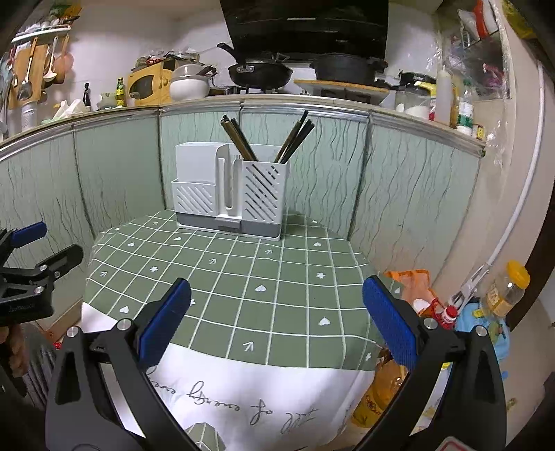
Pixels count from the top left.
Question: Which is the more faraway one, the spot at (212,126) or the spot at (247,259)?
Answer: the spot at (212,126)

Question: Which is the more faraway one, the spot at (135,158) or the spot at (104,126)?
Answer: the spot at (135,158)

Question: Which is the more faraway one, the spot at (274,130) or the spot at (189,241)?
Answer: the spot at (274,130)

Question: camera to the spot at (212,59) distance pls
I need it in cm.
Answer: approximately 113.8 centimetres

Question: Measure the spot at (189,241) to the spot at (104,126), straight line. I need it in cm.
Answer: approximately 64.6 centimetres

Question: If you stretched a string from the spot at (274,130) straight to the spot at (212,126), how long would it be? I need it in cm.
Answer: approximately 25.8 centimetres

